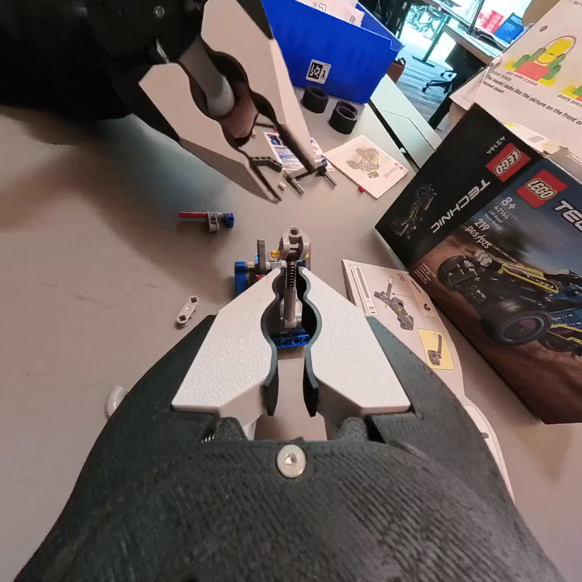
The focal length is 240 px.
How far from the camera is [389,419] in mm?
61

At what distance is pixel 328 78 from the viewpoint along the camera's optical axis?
0.456 meters

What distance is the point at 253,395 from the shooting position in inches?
2.68

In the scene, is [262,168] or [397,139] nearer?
[262,168]

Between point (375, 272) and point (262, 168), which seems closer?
point (375, 272)

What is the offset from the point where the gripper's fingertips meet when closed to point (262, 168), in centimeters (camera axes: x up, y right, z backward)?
(13.7, -3.5, -14.8)

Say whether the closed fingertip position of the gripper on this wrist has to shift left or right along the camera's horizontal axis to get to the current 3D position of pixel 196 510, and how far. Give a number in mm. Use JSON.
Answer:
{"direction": "left", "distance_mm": 17}

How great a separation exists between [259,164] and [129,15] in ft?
0.558

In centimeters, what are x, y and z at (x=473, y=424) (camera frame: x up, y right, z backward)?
(-3.3, 4.5, -6.0)

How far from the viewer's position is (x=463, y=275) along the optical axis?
0.778 ft

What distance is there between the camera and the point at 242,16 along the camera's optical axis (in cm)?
12.5

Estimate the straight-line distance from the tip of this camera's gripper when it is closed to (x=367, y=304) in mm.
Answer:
111

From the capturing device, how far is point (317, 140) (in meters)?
0.379

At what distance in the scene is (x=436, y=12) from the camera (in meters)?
3.953

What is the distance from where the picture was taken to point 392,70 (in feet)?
8.762

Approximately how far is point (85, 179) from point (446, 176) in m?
0.321

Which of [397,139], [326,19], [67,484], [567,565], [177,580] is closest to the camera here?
[177,580]

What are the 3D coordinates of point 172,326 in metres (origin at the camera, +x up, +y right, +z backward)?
(-0.025, -0.084, -0.174)

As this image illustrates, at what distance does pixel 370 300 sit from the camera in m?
0.236

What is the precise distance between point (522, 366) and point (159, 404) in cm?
29.9

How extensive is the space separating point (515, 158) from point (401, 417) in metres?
0.227

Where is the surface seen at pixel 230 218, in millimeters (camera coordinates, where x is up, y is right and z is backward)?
(70, -58, -233)

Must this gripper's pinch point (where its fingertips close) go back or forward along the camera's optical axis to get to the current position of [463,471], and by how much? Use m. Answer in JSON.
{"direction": "back", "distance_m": 0.101}

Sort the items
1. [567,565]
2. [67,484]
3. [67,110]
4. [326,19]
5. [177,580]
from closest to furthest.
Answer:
[177,580] → [67,484] → [567,565] → [67,110] → [326,19]

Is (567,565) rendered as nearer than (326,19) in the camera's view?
Yes

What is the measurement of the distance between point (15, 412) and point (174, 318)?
8.8cm

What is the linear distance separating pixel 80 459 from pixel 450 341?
29.0 centimetres
